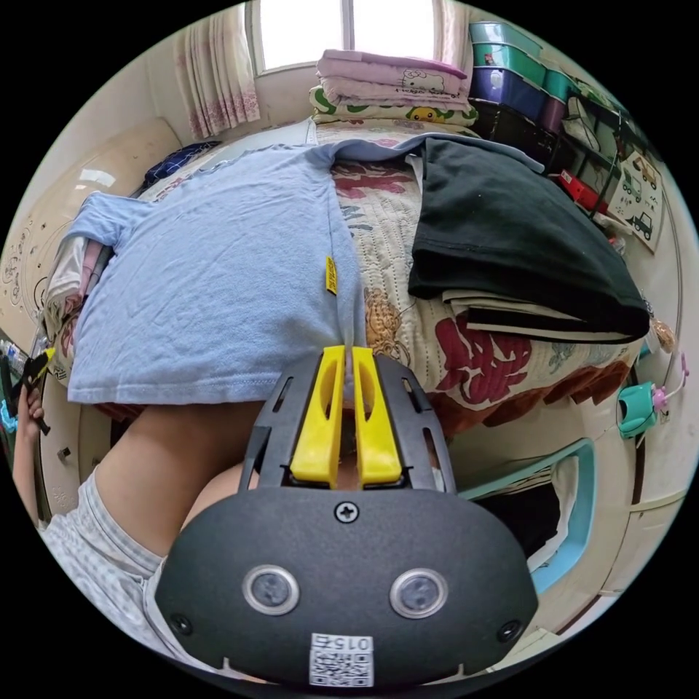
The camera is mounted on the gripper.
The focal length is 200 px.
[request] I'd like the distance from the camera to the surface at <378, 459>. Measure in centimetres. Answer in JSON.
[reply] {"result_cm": 6.3}
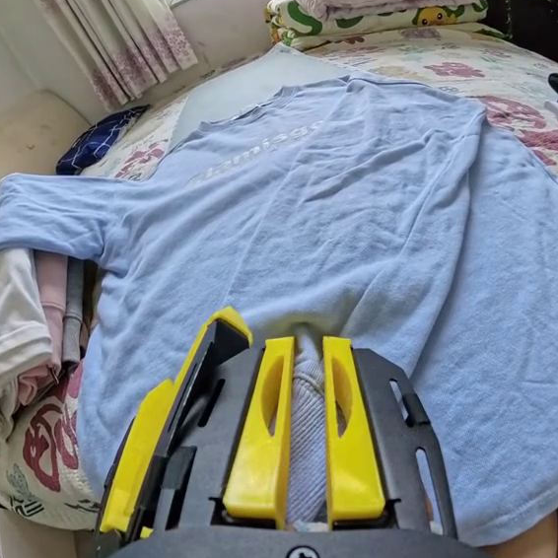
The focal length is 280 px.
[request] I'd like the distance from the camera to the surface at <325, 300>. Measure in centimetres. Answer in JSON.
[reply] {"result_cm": 20.9}
